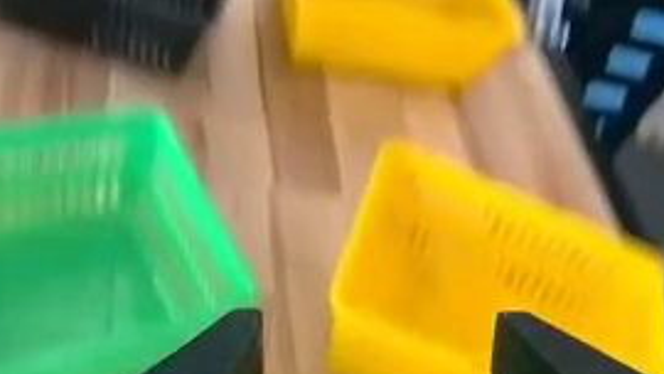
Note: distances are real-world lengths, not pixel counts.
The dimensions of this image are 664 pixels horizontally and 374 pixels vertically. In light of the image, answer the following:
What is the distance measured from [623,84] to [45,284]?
2.118 ft

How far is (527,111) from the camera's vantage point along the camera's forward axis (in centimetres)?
55.5

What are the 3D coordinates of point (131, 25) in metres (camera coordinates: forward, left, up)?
(0.444, 0.112, 0.089)

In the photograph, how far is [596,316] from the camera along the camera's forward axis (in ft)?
1.36

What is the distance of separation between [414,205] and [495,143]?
132 millimetres

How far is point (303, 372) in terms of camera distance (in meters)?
0.36

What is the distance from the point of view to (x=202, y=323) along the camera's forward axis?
302 millimetres

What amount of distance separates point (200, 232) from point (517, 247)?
0.17m

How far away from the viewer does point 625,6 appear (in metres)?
0.75

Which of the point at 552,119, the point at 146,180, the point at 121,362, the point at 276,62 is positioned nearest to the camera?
the point at 121,362

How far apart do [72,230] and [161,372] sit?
303 mm

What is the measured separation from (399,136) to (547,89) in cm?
15.1

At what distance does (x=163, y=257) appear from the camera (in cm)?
36.0

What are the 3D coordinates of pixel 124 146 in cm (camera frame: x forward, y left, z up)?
(35.9, 9.4, 1.8)

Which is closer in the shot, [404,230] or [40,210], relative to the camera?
[40,210]

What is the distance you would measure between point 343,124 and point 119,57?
137 mm

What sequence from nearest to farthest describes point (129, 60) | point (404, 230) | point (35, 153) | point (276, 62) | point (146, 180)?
point (35, 153), point (146, 180), point (404, 230), point (129, 60), point (276, 62)

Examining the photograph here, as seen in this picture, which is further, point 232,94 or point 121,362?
point 232,94

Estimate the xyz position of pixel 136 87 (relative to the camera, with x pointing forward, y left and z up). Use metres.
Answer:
(0.450, 0.110, 0.056)

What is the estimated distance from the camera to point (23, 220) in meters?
0.35

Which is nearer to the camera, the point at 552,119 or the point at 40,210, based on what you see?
the point at 40,210

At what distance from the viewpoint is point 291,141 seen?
18.09 inches

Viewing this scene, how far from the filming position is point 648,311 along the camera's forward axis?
386mm
